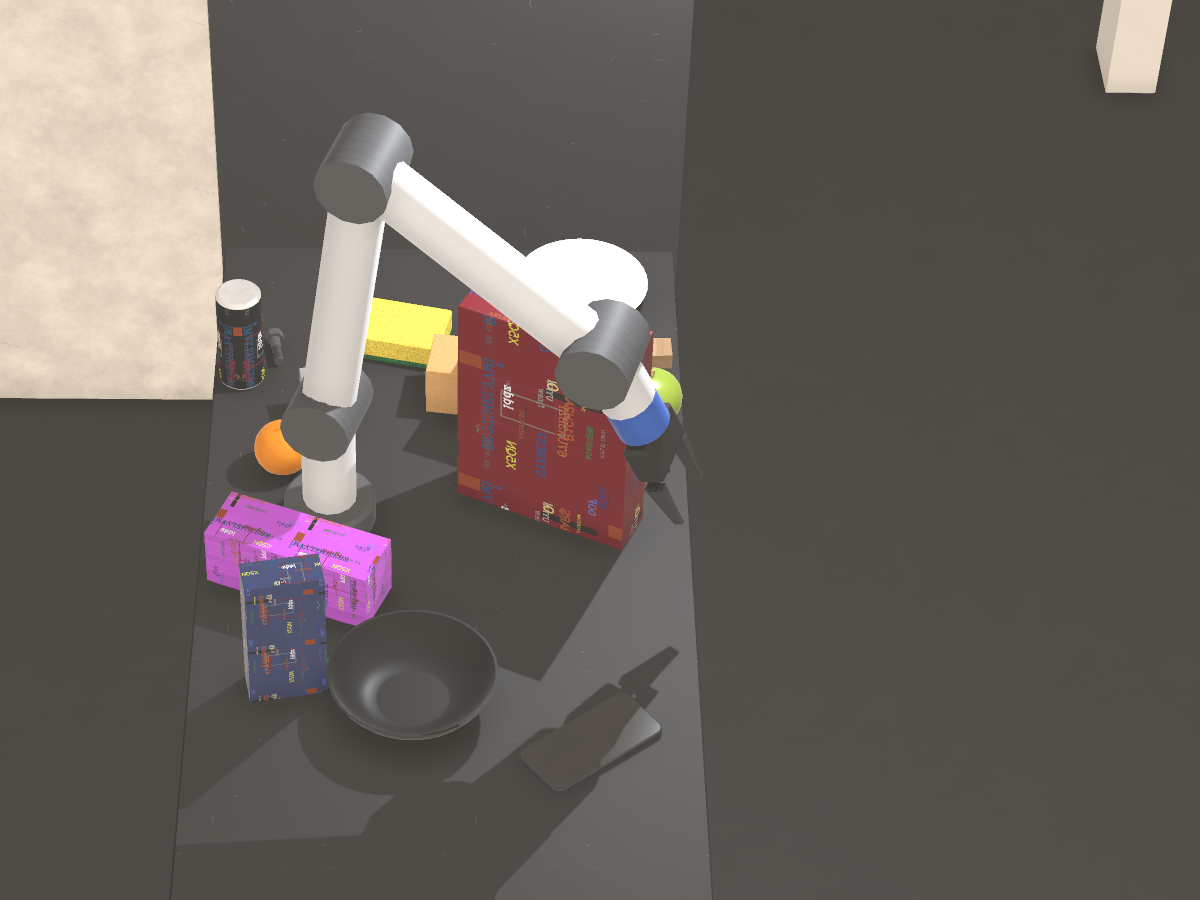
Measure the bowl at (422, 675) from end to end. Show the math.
Physical size ≈ 18.2 cm
Edge pixels: (327, 675), (497, 675)
Size in pixels = 497 − 327 = 170 px
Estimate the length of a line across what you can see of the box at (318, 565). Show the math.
Physical size ≈ 21.2 cm
Edge pixels: (205, 532), (390, 587)
Size in pixels = √((390 − 205)² + (587 − 532)²) = 193 px
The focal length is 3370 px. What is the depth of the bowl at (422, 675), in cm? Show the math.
Depth = focal length × physical size ÷ size in pixels = 3370 × 18.2 ÷ 170 = 360.8 cm
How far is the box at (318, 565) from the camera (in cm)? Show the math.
Depth = focal length × physical size ÷ size in pixels = 3370 × 21.2 ÷ 193 = 370.2 cm
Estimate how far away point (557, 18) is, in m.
4.02
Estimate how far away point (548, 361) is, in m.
3.67
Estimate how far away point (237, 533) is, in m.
3.70
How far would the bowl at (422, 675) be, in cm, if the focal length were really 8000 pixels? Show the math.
Depth = focal length × physical size ÷ size in pixels = 8000 × 18.2 ÷ 170 = 856.5 cm
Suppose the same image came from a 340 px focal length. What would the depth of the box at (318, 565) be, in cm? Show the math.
Depth = focal length × physical size ÷ size in pixels = 340 × 21.2 ÷ 193 = 37.3 cm
